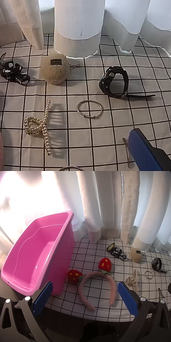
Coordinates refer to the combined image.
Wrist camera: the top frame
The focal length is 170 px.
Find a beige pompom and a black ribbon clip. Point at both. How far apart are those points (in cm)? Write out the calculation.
Beige pompom: pixel (55, 72), depth: about 36.4 cm
Black ribbon clip: pixel (13, 72), depth: about 37.6 cm
Offset in the image plane: about 9.8 cm
Depth offset = 37.6 - 36.4 = 1.2 cm
Straight-line distance = sqrt(offset in the image plane^2 + depth offset^2) = sqrt(9.8^2 + 1.2^2) = 9.9 cm
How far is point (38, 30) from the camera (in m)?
0.393
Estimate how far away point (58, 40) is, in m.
0.401
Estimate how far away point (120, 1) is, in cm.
34.9
